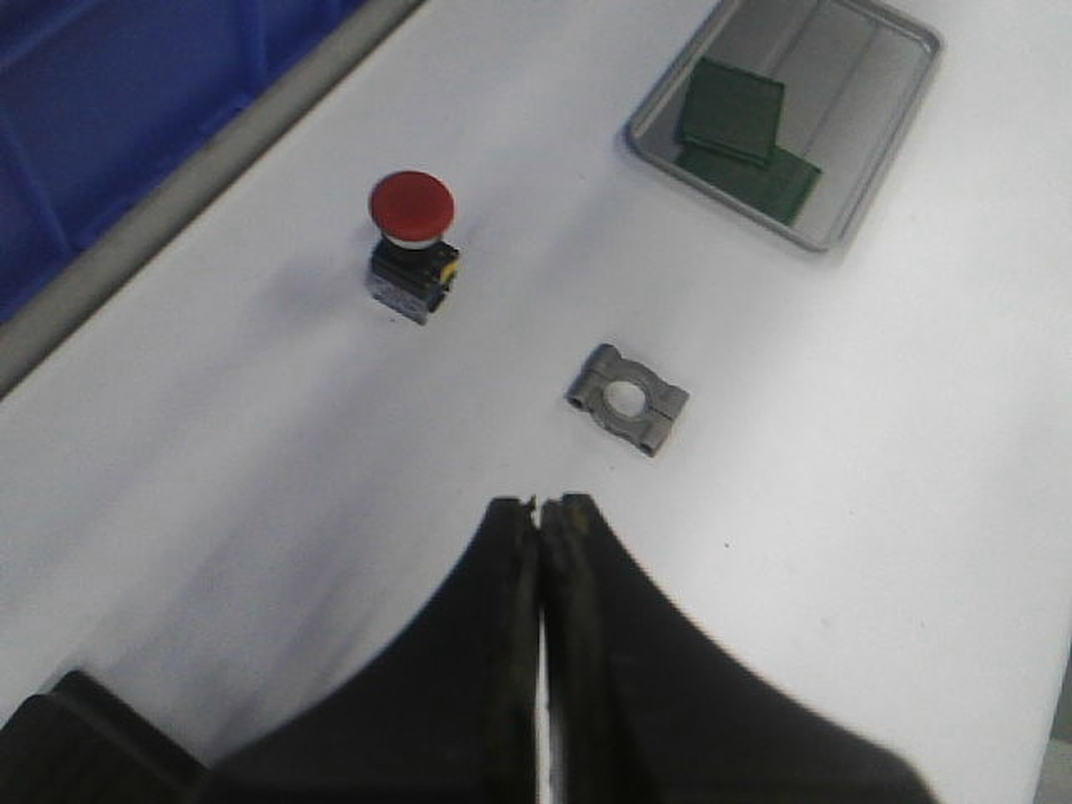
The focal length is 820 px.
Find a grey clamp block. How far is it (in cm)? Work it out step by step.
Position in the image: (645, 431)
Edge pixels: (582, 371), (670, 425)
Size in pixels = sqrt((670 - 582)^2 + (425 - 371)^2) = 103 px
True size ≈ 5.1 cm
Distance from the camera = focal length * true size / size in pixels = 820 * 5.1 / 103 = 40.6 cm
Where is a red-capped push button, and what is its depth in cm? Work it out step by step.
Position in the image: (411, 205)
Edge pixels: (369, 207), (453, 207)
Size in pixels = 453 - 369 = 84 px
True size ≈ 3.5 cm
Distance from the camera = focal length * true size / size in pixels = 820 * 3.5 / 84 = 34.2 cm
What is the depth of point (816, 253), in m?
0.480
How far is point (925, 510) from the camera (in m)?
0.416
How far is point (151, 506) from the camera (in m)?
0.348
